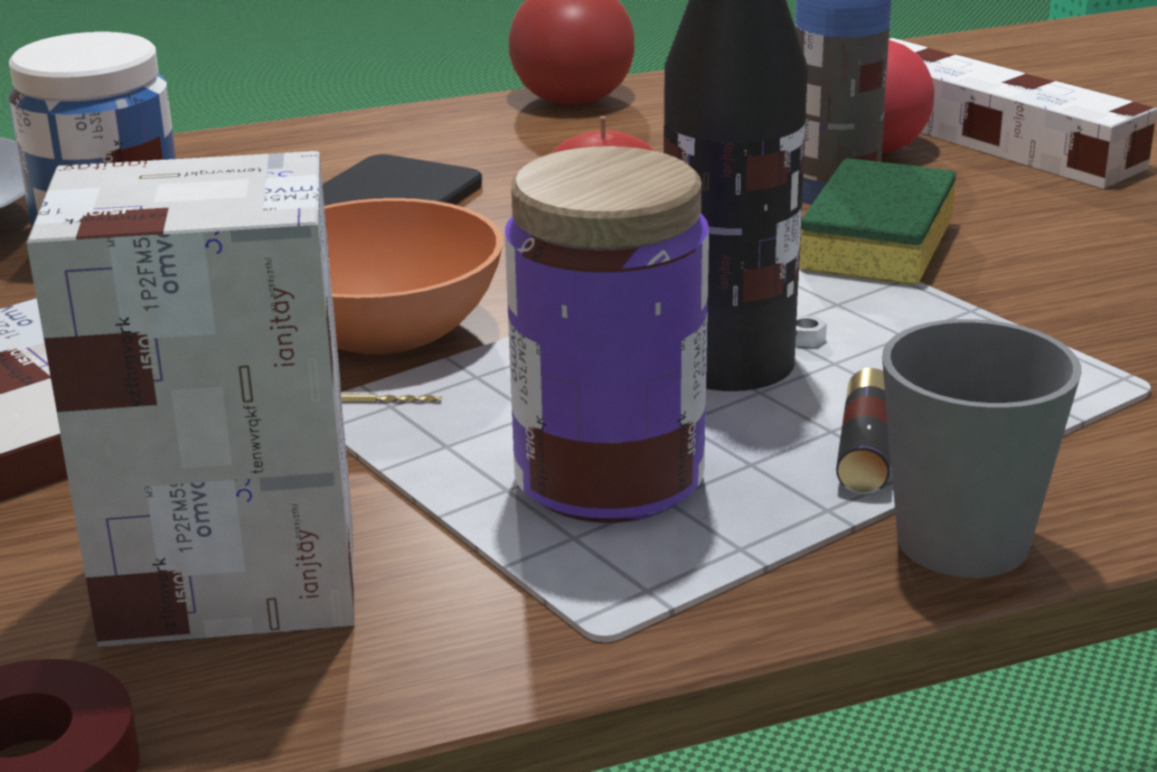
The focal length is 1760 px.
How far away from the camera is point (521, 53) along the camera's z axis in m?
1.103

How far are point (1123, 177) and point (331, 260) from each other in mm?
452

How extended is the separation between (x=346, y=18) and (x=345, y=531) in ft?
13.481

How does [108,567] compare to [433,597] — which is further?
[433,597]

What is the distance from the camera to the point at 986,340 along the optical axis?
66.4cm

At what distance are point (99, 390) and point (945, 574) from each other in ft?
1.013

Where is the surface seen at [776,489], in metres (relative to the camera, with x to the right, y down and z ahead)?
(0.079, 0.041, 0.701)

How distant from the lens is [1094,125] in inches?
38.52

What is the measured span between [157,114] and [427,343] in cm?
20.3

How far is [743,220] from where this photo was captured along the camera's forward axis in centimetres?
73.8

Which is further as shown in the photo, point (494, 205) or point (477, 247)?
point (494, 205)

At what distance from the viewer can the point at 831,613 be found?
0.630 meters

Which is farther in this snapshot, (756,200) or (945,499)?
(756,200)

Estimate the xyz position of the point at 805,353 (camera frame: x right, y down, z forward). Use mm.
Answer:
(104, -15, 807)

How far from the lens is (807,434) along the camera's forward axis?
740 mm

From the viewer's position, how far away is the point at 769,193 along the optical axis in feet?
2.413

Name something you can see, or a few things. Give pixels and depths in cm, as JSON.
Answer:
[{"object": "battery", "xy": [864, 435], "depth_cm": 69.6}, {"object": "box", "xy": [1037, 120], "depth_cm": 100.6}]

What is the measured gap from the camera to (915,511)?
645 mm
